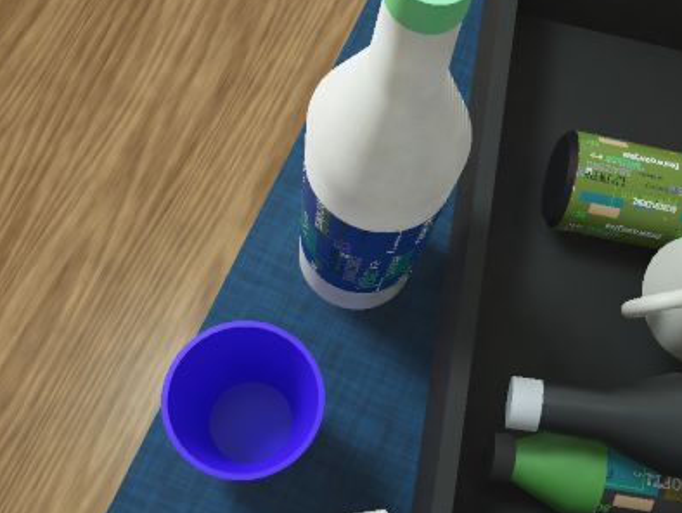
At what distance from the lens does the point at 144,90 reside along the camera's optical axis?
159.2cm

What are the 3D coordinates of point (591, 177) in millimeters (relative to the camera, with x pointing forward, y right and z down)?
(513, 158, -50)

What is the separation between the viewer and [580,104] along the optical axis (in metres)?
0.602

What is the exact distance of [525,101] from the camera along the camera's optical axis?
600mm

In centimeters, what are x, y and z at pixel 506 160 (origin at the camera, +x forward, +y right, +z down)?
(58.4, 11.7, -6.8)

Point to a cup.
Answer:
(243, 401)

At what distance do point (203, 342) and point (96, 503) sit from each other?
1045 millimetres

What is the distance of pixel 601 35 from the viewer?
0.622m

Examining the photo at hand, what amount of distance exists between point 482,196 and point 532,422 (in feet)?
0.451

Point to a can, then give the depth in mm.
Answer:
(637, 191), 514 mm

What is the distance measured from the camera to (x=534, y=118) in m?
0.596

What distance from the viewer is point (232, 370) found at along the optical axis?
0.493 meters

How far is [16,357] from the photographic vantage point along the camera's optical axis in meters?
1.425

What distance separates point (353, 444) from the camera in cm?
51.8
